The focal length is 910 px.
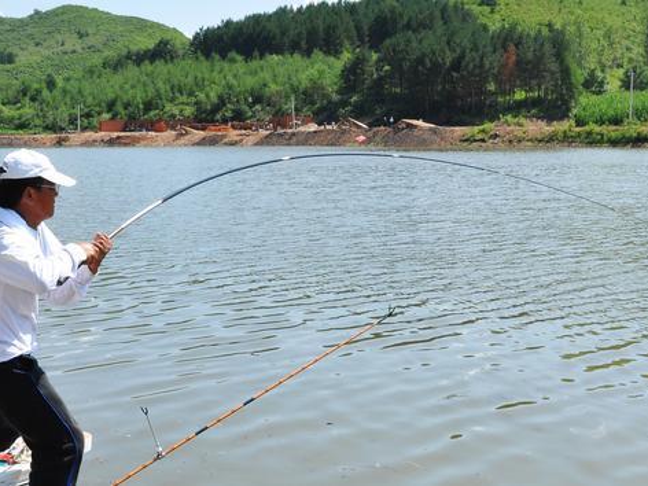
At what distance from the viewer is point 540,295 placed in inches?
554

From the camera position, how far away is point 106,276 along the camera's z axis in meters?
16.3

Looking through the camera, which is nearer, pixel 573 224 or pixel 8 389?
pixel 8 389

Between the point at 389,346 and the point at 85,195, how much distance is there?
26679 mm

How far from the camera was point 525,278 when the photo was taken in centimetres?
1568

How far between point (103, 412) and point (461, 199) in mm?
23364

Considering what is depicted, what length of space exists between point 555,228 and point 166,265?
10147 millimetres

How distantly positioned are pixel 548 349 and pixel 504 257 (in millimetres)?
7470

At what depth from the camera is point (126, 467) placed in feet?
23.6

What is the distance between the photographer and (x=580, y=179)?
39481 mm

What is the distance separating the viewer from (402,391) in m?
9.11

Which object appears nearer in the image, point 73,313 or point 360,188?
point 73,313

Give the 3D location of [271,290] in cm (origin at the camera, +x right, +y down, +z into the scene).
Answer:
(-85, 76, 1467)

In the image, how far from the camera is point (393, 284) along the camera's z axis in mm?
15112

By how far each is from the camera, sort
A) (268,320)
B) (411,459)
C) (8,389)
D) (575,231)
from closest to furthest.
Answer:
(8,389) < (411,459) < (268,320) < (575,231)

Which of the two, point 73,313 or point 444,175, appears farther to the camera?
point 444,175

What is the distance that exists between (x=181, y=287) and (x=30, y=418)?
33.5 feet

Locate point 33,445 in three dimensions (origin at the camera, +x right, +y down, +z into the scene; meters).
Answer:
(-1.56, 1.09, 4.90)

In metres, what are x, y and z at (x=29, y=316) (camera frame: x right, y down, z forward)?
(-1.59, 0.40, 4.91)

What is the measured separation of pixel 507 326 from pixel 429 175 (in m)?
32.4

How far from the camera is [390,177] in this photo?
140 ft

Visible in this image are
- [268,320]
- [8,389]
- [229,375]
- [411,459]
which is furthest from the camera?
[268,320]

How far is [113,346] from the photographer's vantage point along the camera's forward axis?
11074 millimetres
